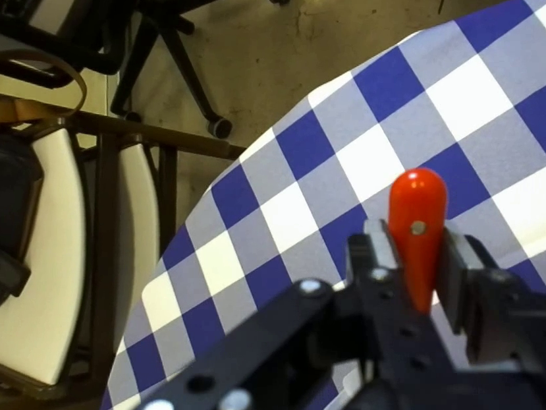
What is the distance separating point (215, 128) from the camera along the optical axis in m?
1.50

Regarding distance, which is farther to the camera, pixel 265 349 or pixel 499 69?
pixel 499 69

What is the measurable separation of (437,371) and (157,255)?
3.037 feet

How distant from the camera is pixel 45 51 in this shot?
3.642ft

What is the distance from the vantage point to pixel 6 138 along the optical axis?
3.012 feet

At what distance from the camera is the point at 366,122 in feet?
1.16

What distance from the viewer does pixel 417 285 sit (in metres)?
0.15

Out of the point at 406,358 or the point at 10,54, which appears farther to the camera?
the point at 10,54

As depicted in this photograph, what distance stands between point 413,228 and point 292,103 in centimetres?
128.7

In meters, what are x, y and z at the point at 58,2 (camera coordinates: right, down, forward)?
(-0.446, -0.425, 1.056)

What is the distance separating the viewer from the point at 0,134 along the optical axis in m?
0.92

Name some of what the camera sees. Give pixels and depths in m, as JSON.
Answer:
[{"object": "red spoon handle", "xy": [419, 202], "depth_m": 0.149}]

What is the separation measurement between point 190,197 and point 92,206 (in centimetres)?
62.0

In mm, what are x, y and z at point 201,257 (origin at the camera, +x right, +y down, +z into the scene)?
(-62, 47, 439)

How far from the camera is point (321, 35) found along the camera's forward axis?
1360mm

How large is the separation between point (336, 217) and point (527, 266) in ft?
0.45

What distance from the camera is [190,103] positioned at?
1.62 meters

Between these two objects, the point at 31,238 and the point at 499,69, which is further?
the point at 31,238
